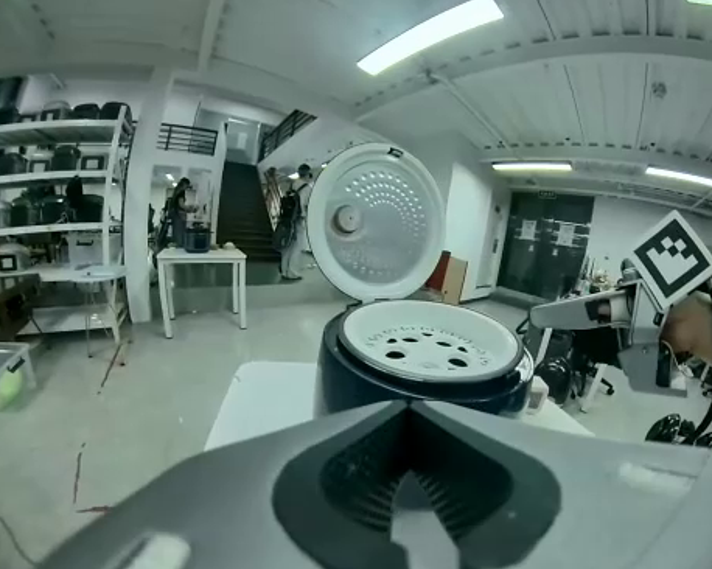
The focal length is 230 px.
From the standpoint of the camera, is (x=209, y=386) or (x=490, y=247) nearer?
(x=209, y=386)

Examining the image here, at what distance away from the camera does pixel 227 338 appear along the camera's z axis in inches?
86.55

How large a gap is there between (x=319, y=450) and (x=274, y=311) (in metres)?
3.074

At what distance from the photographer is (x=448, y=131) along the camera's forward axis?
9.738 ft

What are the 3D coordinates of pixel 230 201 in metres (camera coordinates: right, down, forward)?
(-2.559, -1.648, 4.514)

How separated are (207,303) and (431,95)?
3.628m

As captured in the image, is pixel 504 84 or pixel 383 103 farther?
pixel 383 103

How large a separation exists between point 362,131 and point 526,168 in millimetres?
2448

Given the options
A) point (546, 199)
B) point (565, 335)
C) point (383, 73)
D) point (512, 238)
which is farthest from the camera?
point (512, 238)

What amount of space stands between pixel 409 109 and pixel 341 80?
0.939m

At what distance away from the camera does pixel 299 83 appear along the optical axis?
2480 millimetres

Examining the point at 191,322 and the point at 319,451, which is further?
the point at 191,322

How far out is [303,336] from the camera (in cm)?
239.7

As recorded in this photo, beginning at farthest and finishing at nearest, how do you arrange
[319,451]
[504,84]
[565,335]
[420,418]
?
[504,84] > [565,335] > [420,418] > [319,451]

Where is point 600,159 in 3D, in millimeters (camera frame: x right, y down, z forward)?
(3128, -1733, 1846)

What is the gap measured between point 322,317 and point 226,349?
3.846ft

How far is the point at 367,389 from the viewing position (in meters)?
0.197

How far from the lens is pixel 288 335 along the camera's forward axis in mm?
2402

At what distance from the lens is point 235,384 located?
1.547 feet

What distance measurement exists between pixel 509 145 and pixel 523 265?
247.9 centimetres

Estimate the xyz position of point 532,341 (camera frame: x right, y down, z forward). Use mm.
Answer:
(1505, 504, 1640)

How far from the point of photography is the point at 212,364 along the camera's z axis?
1.755m

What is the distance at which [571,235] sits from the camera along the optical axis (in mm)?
3263
